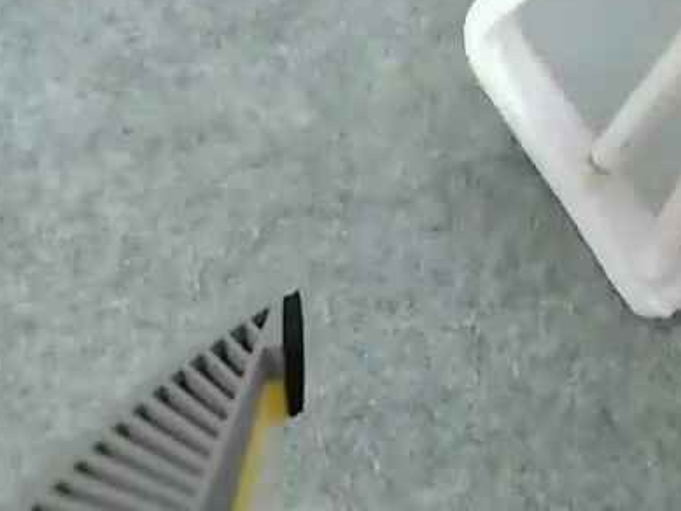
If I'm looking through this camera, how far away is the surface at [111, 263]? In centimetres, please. 27.3 centimetres
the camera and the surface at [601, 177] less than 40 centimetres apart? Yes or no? Yes
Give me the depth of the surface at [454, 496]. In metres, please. 0.270 metres
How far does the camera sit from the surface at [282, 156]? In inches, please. 11.0 inches
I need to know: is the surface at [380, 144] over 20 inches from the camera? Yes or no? No
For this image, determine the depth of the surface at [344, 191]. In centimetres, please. 27.9 centimetres
